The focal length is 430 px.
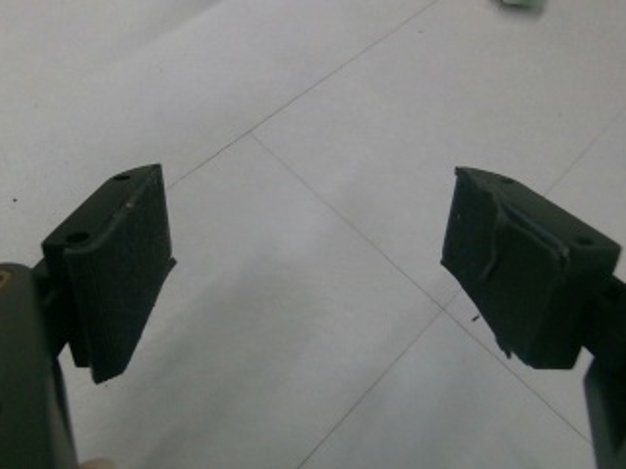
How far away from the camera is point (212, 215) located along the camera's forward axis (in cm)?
14.3

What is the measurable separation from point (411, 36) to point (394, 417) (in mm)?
156

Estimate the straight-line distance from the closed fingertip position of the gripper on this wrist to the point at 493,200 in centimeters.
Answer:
4.4

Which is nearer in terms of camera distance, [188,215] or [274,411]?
[274,411]

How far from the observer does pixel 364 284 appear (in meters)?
0.138

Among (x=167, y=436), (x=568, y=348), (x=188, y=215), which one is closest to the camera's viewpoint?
(x=568, y=348)

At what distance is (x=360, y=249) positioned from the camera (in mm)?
143

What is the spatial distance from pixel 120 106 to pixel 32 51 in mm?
51

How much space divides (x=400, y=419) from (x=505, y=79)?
143 millimetres

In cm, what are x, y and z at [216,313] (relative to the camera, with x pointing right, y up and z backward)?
(-3.0, -2.5, -13.0)

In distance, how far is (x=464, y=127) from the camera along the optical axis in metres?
0.170

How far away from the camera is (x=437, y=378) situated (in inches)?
5.06

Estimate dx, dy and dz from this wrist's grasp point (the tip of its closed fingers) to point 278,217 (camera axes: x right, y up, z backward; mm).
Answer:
(-8, 1, -38)

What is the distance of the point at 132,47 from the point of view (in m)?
0.174

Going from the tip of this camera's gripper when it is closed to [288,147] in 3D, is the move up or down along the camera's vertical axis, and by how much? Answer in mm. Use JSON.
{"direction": "up", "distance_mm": 28}

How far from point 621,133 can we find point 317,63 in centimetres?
12.3

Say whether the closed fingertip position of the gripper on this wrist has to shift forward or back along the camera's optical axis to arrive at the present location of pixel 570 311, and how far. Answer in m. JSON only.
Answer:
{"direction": "back", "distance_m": 0.030}

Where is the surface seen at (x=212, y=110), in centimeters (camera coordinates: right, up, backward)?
(-3.9, 4.8, -16.3)

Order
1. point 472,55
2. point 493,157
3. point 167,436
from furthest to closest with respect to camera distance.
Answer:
point 472,55 > point 493,157 > point 167,436

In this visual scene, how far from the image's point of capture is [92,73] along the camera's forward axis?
166mm

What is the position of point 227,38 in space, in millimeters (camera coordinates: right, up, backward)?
(-37, 85, -180)

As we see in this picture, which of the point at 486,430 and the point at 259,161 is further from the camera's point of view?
the point at 259,161

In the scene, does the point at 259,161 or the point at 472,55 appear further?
the point at 472,55

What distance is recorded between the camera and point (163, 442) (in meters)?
0.113

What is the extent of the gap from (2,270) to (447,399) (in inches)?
4.59

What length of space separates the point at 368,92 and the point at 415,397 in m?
0.115

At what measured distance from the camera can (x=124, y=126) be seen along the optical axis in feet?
0.513
